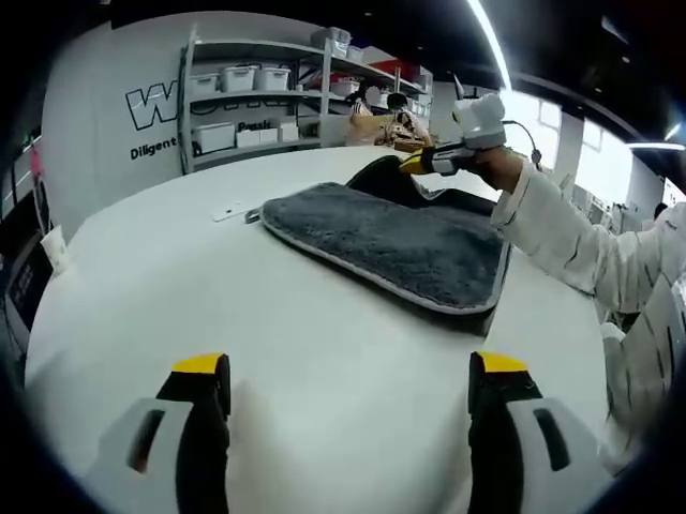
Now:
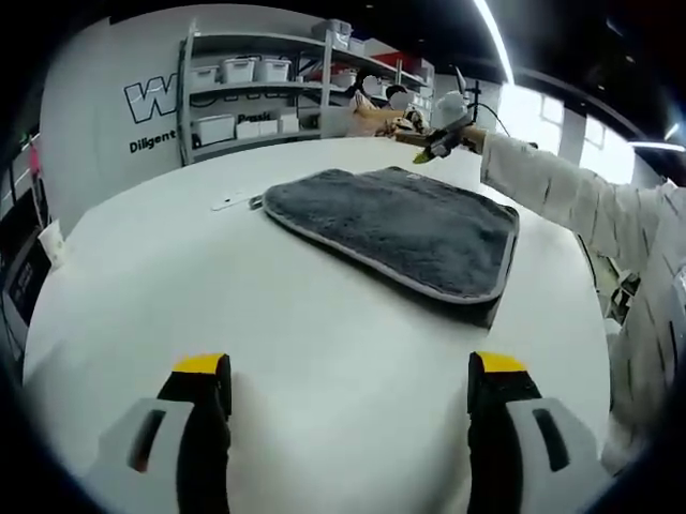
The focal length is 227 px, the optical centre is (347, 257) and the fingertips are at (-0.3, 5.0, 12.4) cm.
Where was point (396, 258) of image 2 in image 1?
[394, 272]
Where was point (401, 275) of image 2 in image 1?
[400, 288]
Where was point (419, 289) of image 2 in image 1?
[418, 302]
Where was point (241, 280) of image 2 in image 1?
[242, 291]
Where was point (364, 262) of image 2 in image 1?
[364, 276]
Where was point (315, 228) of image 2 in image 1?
[314, 242]
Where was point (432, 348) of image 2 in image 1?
[430, 356]
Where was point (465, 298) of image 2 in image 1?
[462, 309]
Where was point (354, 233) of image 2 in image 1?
[353, 247]
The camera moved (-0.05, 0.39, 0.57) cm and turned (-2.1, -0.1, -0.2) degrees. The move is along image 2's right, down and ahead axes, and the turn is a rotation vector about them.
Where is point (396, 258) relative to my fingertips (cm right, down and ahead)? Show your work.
Match in image 1: (394, 272)
Lens distortion: small
Corrected for the turn = (394, 272) rotated by (2.1, 0.1, 0.2) degrees = (394, 264)
Shift in y = 264 - 258 = 6 px, too small to triangulate
Estimated depth ≈ 20.0 cm
Right of the camera = (x - centre x) * depth / focal length = (396 - 347) * 20.0 / 227 = 4.3 cm
Down from the camera = (y - centre y) * depth / focal length = (258 - 257) * 20.0 / 227 = 0.1 cm
Offset = (right, down, depth) - fingertips = (4.3, 0.1, 20.0) - (-0.3, 5.0, 12.4) = (4.6, -4.9, 7.6) cm
Would the fingertips close on that exact spot? no
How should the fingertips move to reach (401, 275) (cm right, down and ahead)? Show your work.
Match in image 1: (400, 288)
Lens distortion: small
Corrected for the turn = (400, 288) rotated by (2.1, 0.1, 0.2) degrees = (400, 280)
Shift in y = 280 - 275 = 5 px, too small to triangulate
Estimated depth ≈ 18.5 cm
Right of the camera ≈ 4.5 cm
Down from the camera ≈ 1.6 cm
Offset = (right, down, depth) - fingertips = (4.5, 1.6, 18.5) - (-0.3, 5.0, 12.4) = (4.8, -3.4, 6.1) cm
Would the fingertips close on that exact spot? no
